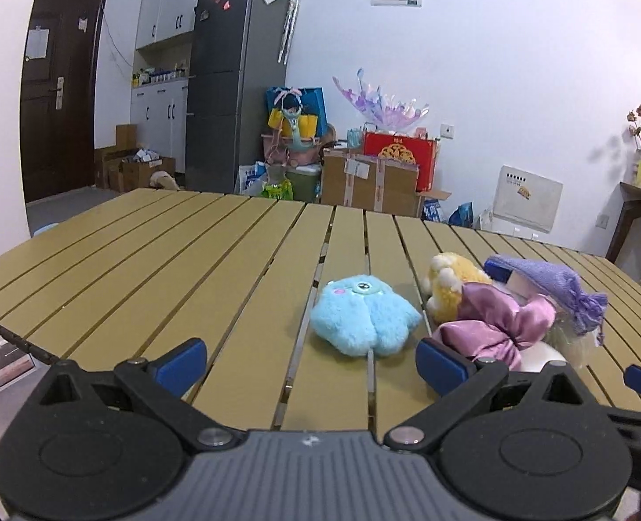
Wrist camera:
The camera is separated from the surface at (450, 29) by 64.1 inches.
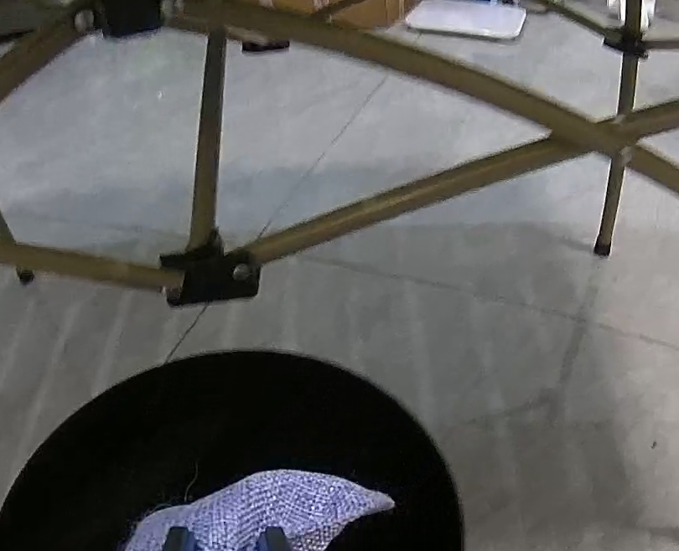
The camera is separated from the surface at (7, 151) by 49.2 inches.
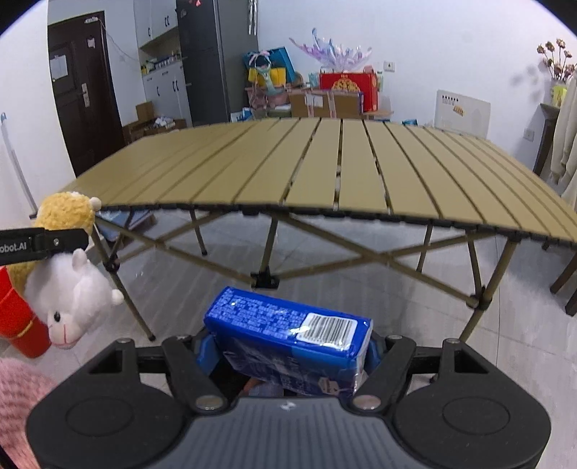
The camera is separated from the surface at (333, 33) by 63.1 inches.
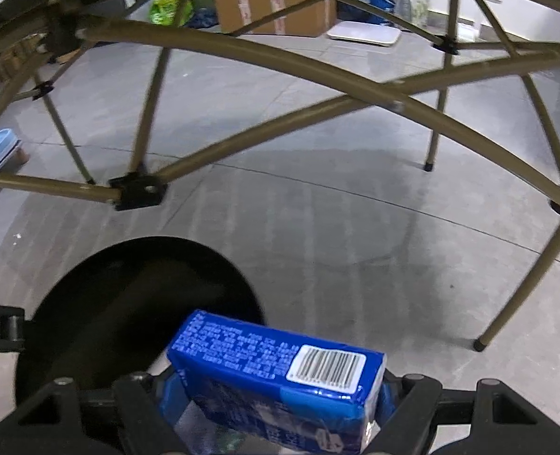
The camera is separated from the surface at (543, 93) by 42.5 inches.
